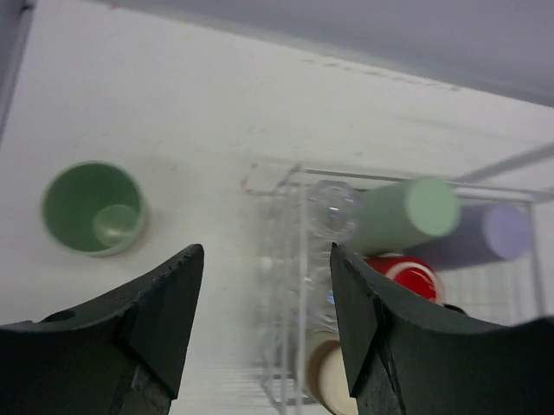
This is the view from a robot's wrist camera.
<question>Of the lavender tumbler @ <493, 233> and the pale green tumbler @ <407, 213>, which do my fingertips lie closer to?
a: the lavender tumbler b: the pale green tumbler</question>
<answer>b: the pale green tumbler</answer>
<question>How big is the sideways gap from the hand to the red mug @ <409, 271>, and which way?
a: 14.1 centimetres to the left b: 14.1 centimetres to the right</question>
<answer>b: 14.1 centimetres to the right</answer>
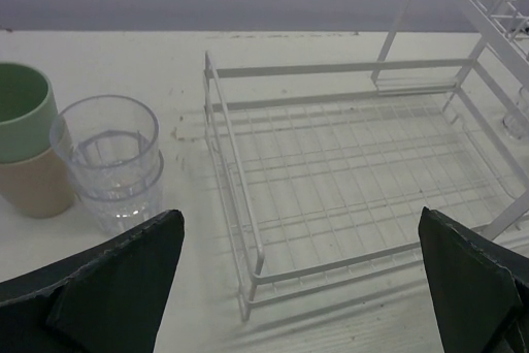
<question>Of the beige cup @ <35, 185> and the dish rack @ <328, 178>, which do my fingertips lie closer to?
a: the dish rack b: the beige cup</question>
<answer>b: the beige cup</answer>
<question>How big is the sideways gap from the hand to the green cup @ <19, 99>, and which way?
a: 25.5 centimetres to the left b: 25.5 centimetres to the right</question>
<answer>a: 25.5 centimetres to the left</answer>
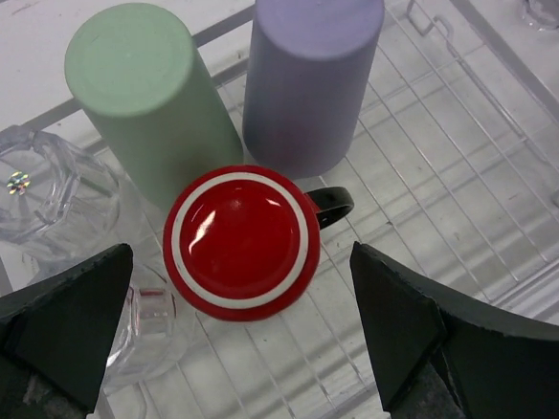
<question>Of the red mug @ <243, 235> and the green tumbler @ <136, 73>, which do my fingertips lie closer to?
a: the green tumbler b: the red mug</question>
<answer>b: the red mug</answer>
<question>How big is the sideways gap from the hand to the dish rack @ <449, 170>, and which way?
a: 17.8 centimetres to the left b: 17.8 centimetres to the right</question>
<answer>b: 17.8 centimetres to the right</answer>
